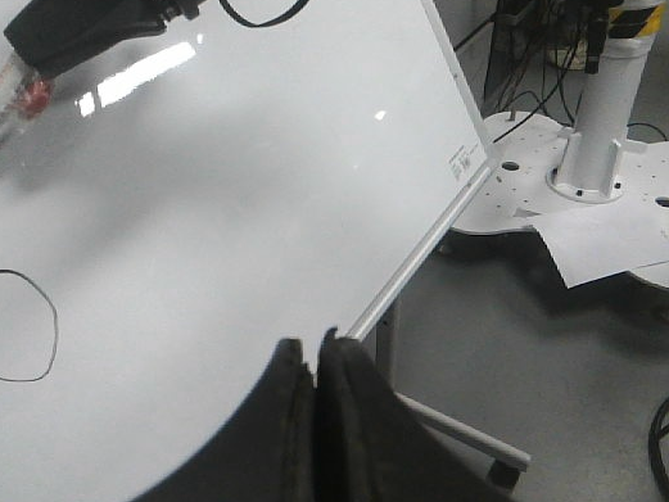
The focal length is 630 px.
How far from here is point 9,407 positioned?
0.353 m

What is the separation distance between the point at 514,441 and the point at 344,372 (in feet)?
4.548

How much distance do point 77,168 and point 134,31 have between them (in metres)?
0.103

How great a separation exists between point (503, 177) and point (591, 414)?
889 mm

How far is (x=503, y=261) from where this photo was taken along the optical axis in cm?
187.3

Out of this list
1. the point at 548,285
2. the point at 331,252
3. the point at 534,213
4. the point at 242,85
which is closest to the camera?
the point at 242,85

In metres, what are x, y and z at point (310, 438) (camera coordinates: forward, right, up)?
(0.091, -0.004, -0.027)

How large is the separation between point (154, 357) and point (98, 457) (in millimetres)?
69

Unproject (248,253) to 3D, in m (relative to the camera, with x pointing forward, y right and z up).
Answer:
(0.487, -0.067, -0.002)

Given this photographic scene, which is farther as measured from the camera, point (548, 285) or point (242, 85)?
point (548, 285)

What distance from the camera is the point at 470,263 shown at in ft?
6.112

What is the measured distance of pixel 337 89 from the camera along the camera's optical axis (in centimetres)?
57.9

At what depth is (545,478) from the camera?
4.285 feet

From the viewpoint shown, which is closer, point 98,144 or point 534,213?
point 98,144

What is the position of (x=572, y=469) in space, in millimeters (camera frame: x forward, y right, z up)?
(1322, 488, -448)

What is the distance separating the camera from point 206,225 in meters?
0.460

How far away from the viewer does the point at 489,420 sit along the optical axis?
1421 mm

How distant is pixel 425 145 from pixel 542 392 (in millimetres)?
985

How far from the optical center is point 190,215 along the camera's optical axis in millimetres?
451

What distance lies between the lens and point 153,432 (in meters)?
0.415

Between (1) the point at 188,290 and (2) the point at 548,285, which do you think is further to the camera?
(2) the point at 548,285

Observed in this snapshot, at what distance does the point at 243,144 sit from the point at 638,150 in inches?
80.58

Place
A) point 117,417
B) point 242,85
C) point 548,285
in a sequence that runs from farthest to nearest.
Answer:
point 548,285
point 242,85
point 117,417
